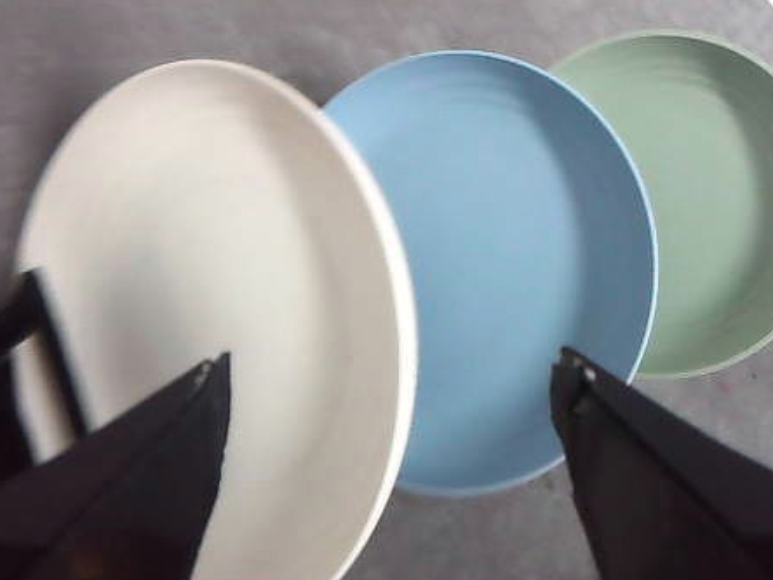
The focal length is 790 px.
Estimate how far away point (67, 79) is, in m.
0.452
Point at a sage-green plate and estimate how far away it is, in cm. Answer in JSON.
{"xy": [726, 150], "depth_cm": 45.9}
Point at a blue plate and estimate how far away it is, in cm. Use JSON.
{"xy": [514, 190], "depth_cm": 37.0}
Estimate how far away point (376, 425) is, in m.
0.242
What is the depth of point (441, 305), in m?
0.380
